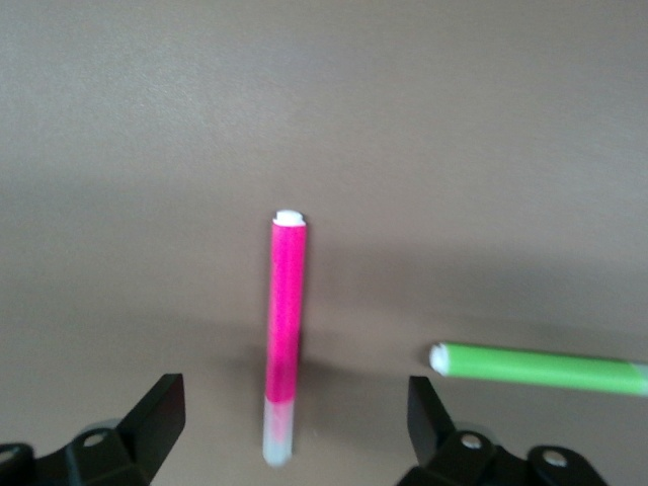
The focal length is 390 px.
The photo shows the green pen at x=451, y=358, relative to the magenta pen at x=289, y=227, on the right.
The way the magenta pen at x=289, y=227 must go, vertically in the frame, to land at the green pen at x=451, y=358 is down.
